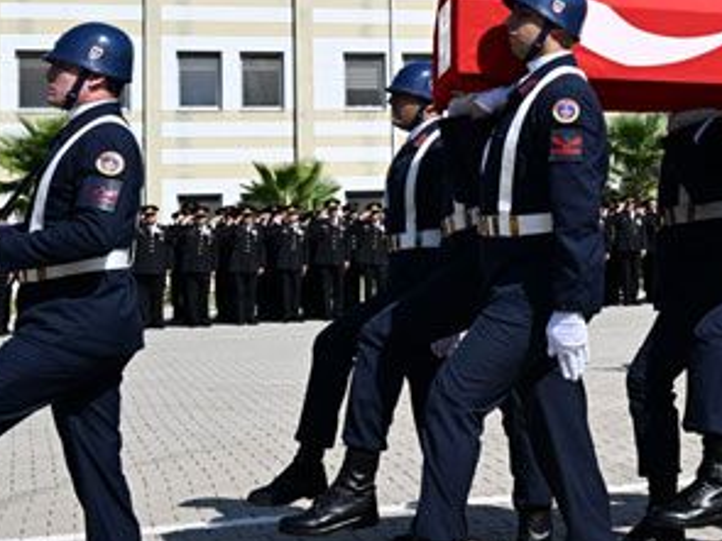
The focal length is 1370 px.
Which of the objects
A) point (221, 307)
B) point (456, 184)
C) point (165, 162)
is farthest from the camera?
point (165, 162)

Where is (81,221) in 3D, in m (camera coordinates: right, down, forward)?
(-0.98, -0.17, 4.89)

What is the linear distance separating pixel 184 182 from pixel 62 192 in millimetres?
34029

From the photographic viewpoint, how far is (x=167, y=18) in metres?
38.7

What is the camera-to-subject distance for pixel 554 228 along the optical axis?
16.2 ft

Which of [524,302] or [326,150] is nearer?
[524,302]

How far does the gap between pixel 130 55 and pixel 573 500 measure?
2369mm

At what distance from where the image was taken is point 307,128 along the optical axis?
3937 centimetres

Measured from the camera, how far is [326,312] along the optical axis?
25.9 meters

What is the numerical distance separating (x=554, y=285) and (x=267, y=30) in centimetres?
3519

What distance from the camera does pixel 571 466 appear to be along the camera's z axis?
5069 mm

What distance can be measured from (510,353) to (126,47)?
1.87 m

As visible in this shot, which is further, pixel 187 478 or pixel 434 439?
pixel 187 478

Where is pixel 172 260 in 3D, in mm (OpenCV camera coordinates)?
(-3381, -179, 24974)

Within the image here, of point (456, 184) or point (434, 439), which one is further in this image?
point (456, 184)

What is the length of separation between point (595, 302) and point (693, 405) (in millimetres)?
970

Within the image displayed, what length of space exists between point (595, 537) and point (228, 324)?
2019 centimetres

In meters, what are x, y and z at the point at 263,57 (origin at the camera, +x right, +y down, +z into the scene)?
(-2.79, -6.10, 39.43)

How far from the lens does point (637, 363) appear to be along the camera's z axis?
21.2 ft

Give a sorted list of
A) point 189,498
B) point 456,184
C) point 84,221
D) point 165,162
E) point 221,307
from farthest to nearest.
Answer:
point 165,162 > point 221,307 > point 189,498 > point 456,184 > point 84,221

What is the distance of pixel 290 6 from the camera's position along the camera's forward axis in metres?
39.4

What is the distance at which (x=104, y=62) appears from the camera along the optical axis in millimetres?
5180

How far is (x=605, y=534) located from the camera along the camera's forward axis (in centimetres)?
505
